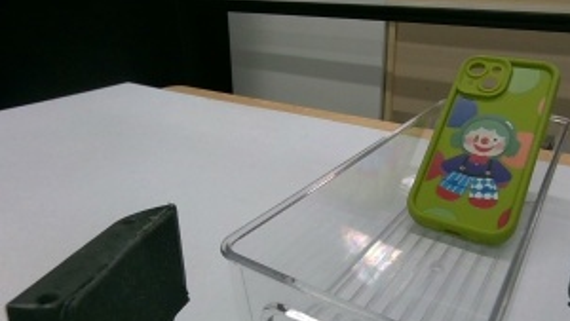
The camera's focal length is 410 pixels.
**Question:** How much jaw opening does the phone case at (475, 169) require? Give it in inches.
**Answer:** Something like 2.9 inches.

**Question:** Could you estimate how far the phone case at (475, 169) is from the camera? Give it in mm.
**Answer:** 294 millimetres, roughly.

